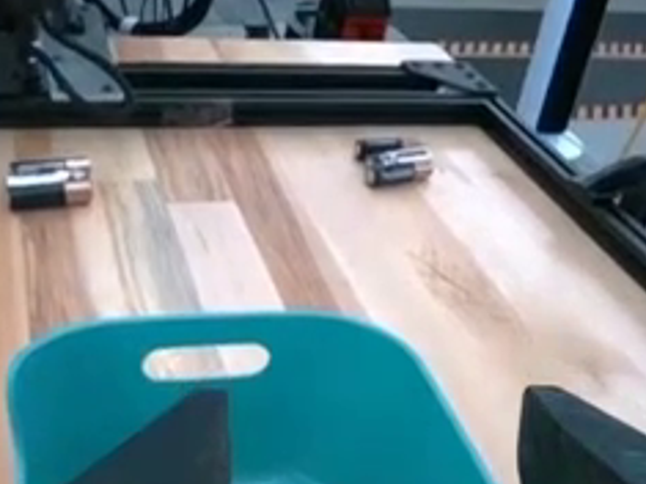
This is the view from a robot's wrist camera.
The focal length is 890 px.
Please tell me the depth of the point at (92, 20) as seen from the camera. ~71.1 centimeters
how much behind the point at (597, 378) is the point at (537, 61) ~224.5 centimeters
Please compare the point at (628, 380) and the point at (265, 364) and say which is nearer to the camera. the point at (265, 364)
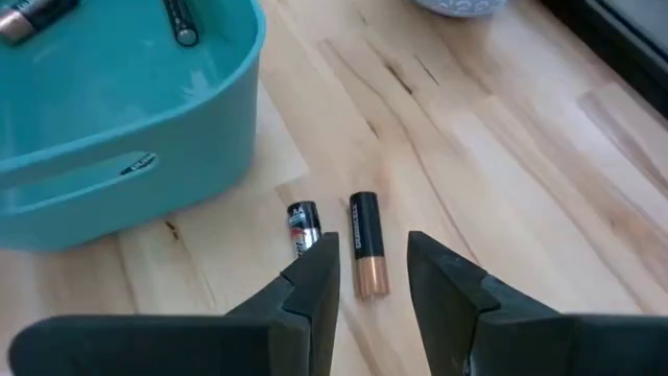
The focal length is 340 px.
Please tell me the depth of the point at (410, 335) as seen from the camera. ~14.9 centimeters
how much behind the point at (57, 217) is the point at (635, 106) ~10.7 centimeters
